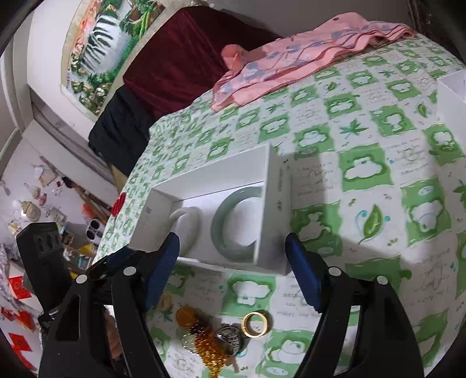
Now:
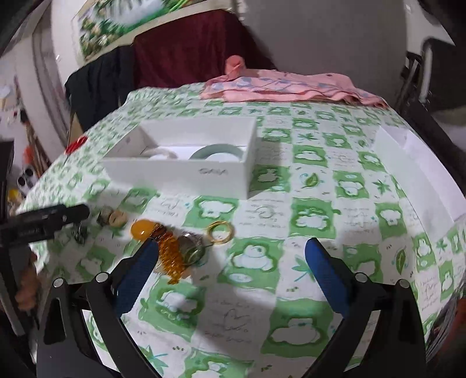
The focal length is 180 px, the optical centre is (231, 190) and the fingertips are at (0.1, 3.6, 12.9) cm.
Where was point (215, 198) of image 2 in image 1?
[248, 277]
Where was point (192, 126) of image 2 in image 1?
[208, 175]
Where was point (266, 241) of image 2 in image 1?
[307, 336]
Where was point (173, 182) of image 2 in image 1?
[203, 260]
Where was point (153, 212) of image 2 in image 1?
[191, 297]
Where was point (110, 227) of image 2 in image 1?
[161, 310]
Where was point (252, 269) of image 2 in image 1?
[289, 364]
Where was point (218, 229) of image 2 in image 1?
[254, 319]
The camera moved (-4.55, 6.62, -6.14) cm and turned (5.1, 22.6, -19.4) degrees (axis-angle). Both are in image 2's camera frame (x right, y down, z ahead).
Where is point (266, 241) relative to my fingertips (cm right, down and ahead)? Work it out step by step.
Same point in image 1: (307, 336)
Lens distortion: too large to triangulate
Depth by eye ≈ 13.9 cm
Right of the camera ≈ 2.8 cm
Down from the camera ≈ 4.1 cm
From the fingertips = (right, down, depth) − fingertips = (2.8, 4.1, 13.9) − (0.1, 3.6, 12.9) = (2.7, 0.5, 1.0) cm
Would the fingertips close on that exact spot? maybe
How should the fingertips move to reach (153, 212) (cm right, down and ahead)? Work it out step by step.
Same point in image 1: (191, 297)
Lens distortion: too large to triangulate
Depth by eye ≈ 17.2 cm
Right of the camera ≈ -8.0 cm
Down from the camera ≈ 2.3 cm
From the fingertips = (right, down, depth) − fingertips = (-8.0, 2.3, 17.2) − (0.1, 3.6, 12.9) = (-8.1, -1.3, 4.3) cm
Would the fingertips close on that exact spot? no
